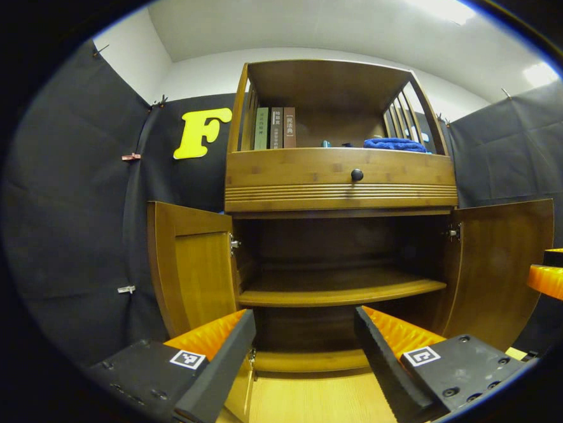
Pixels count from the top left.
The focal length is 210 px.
1. Which is farther from the spot the photo was taken from, the surface at 401,97 or the surface at 357,64? Answer in a sentence.
Checking the surface at 401,97 against the surface at 357,64, the farther from the camera turns out to be the surface at 401,97.
2. depth of the surface at 143,179
(in cm) Answer in a sentence.
The surface at 143,179 appears at a camera distance of 29.8cm.
3. Tell me which of the shoe cabinet at 341,180 and the surface at 249,226 sits nearer to the lens. Answer in a sentence.
For the shoe cabinet at 341,180 versus the surface at 249,226, closer to the camera is the shoe cabinet at 341,180.
4. Determine whether the surface at 253,72 or the surface at 217,142 is closer to the camera. Answer in a sentence.
Of the surface at 253,72 and the surface at 217,142, the camera is closer to the surface at 253,72.
5. Find the distance between the surface at 385,298 and the camera. (in cm) Answer in a sentence.
Along the camera's viewing axis, the surface at 385,298 is 14.9cm out.
6. What distance separates the shoe cabinet at 341,180 from the surface at 253,72? (in cm) Answer in a sentence.
As the crow flies, the shoe cabinet at 341,180 to the surface at 253,72 is 19.1cm.
7. Give me the direct distance from the surface at 249,226 to the surface at 385,298. (in cm) Answer in a sentence.
distance from the surface at 249,226 to the surface at 385,298 is roughly 16.1cm
